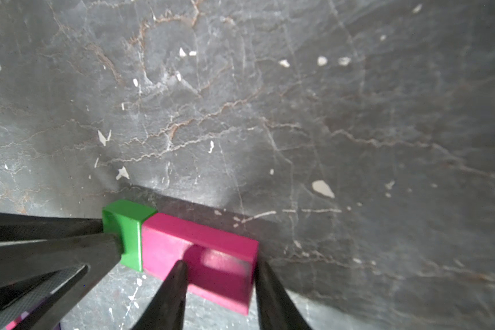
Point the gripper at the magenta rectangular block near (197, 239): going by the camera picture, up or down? up
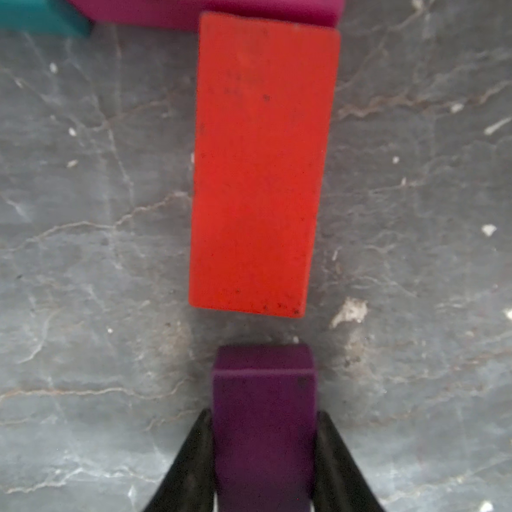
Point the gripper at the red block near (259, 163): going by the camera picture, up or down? up
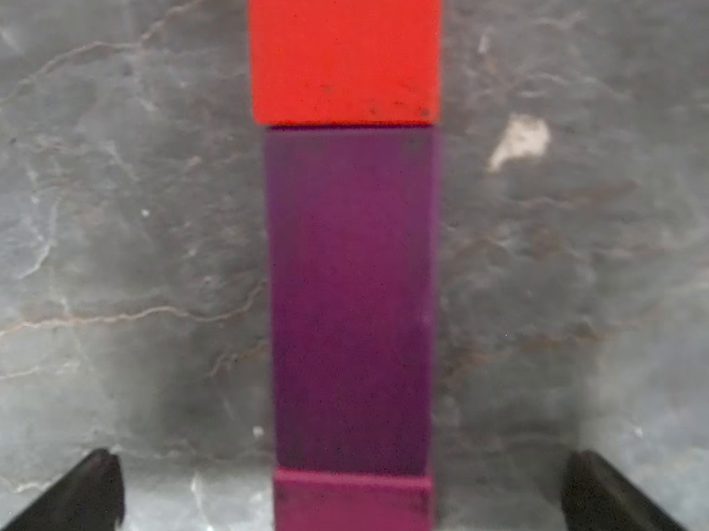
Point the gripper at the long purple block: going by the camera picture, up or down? up
